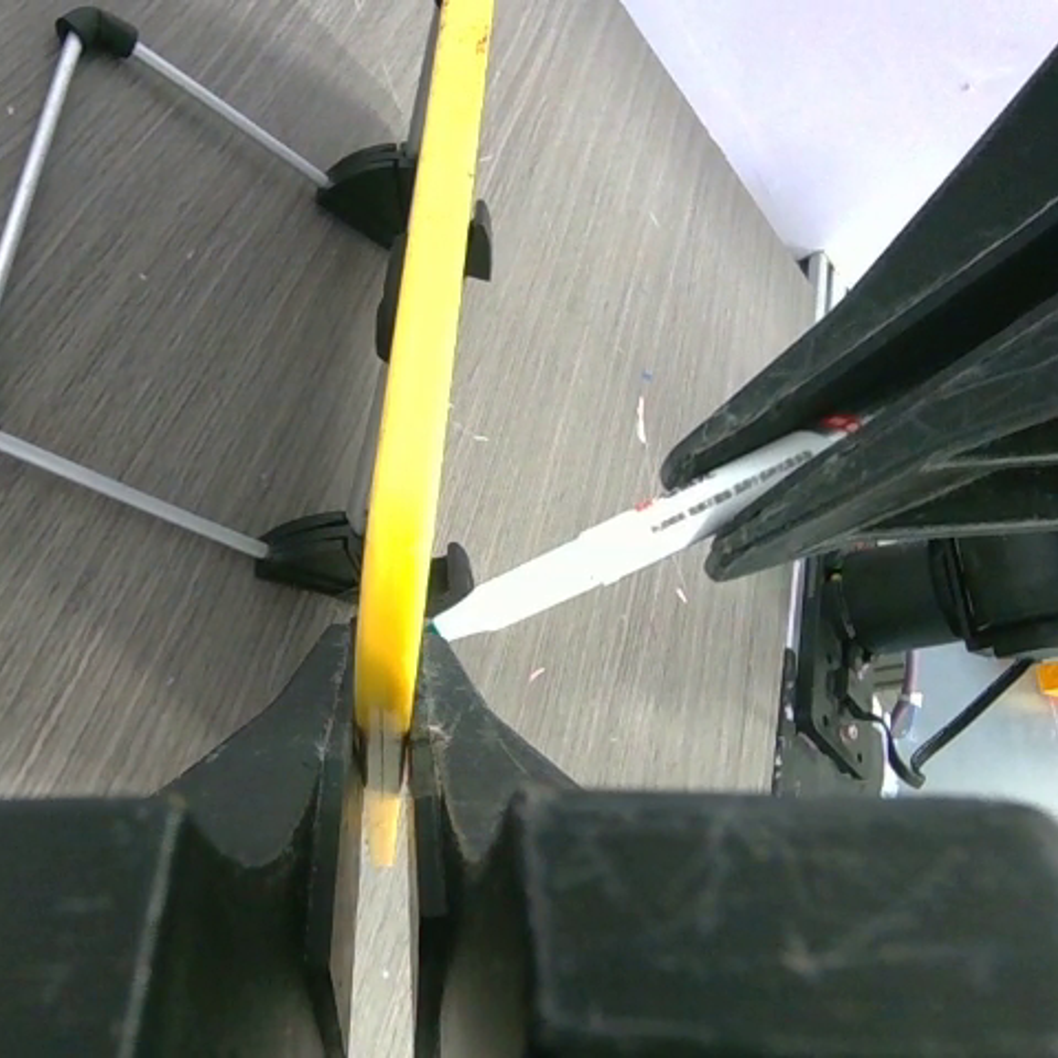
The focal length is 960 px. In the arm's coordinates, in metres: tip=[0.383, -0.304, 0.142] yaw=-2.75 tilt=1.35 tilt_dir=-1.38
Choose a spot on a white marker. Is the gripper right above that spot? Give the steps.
White marker: pixel (686, 516)
Going straight down, the gripper lands at: (61, 756)
Error right in the picture ≈ 0.039 m
Error up in the picture ≈ 0.023 m
Picture right, in the arm's axes = (cos(yaw), sin(yaw)) = (cos(-2.75), sin(-2.75)) = (-0.924, -0.382)
Picture up, in the arm's axes = (-sin(yaw), cos(yaw)) = (0.382, -0.924)
Move = error right * picture right + error up * picture up = 0.039 * (-0.924, -0.382) + 0.023 * (0.382, -0.924) = (-0.027, -0.036) m
Target = tip + move = (0.383, -0.304) + (-0.027, -0.036) = (0.356, -0.340) m
Distance to move = sqrt((-0.027)^2 + (-0.036)^2) = 0.045 m
Lined up (within 0.02 m)? 0.045 >= 0.02, so no
